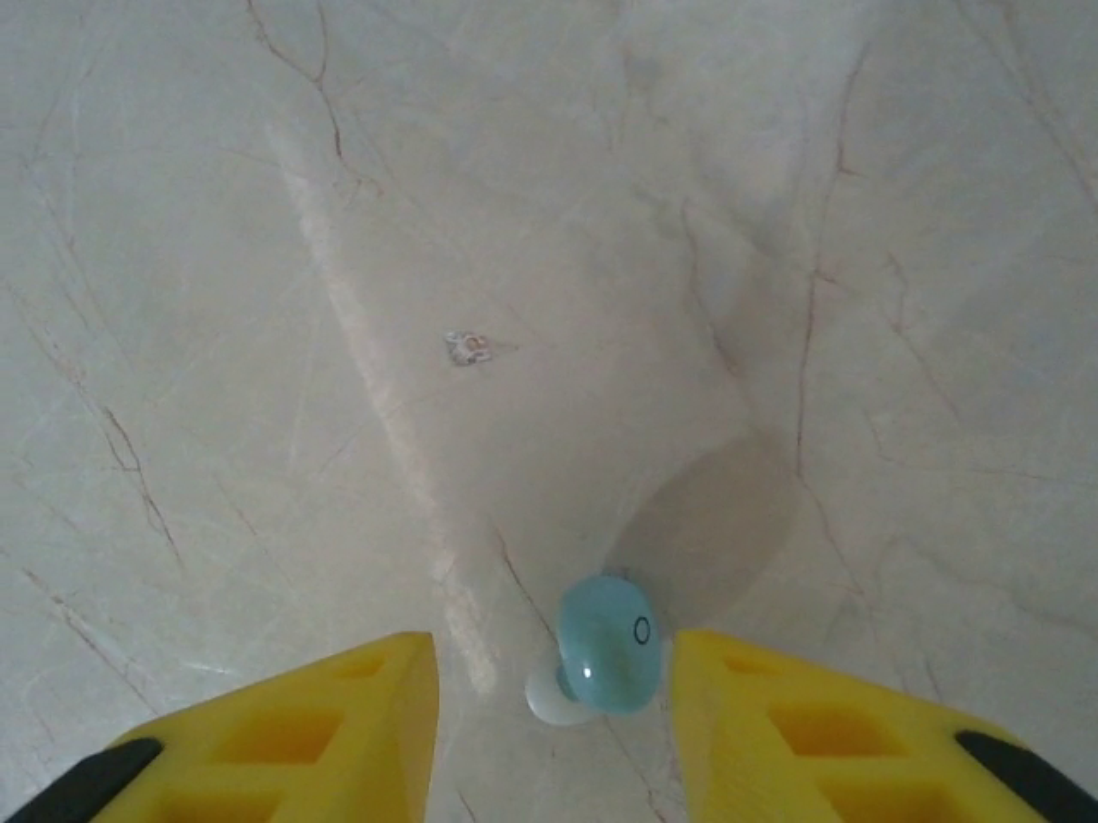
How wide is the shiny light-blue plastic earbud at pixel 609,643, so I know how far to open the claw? 1.6 cm
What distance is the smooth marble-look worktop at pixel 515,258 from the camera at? 10.5 cm
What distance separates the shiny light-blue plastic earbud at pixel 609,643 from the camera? 10.2 cm
